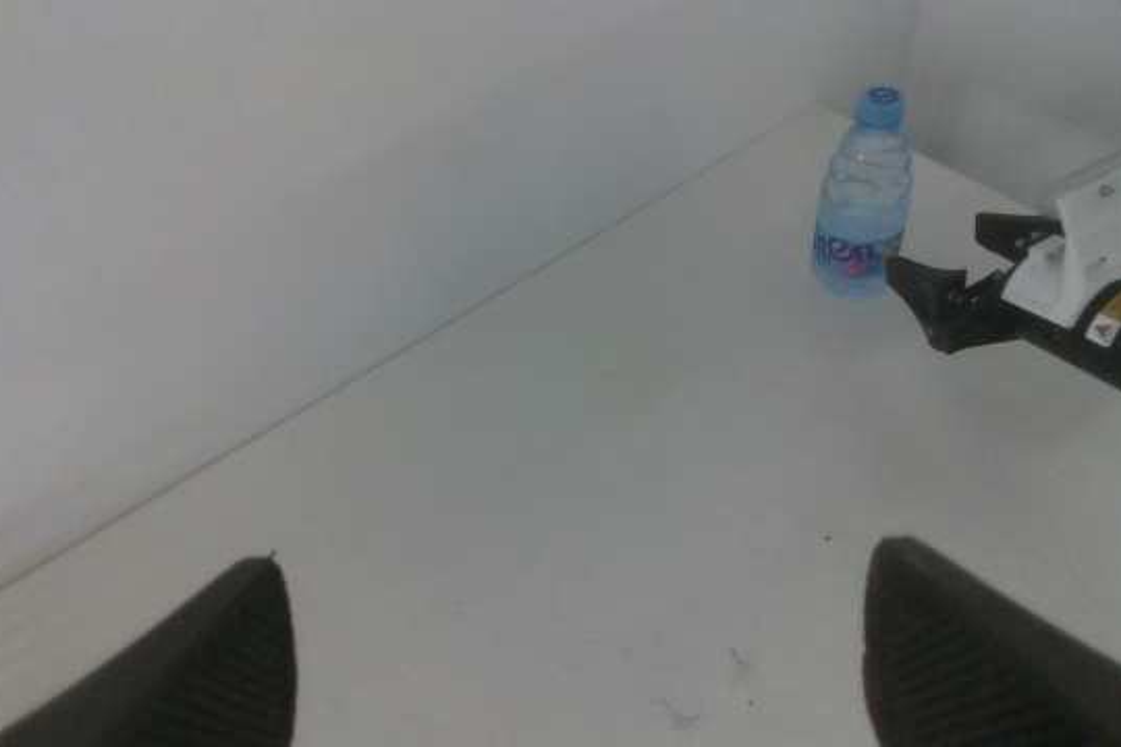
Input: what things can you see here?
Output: a water bottle, another robot gripper, white walls and a white surface
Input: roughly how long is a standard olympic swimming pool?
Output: it's 50 metres long.
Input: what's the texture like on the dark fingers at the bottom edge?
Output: ridged, with lots of parallel lines
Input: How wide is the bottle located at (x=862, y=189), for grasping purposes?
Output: Looks like 6.4 cm.
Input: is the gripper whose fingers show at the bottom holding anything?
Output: no, its fingers are open with nothing between them.
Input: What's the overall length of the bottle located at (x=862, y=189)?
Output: My estimate is 15.7 cm.
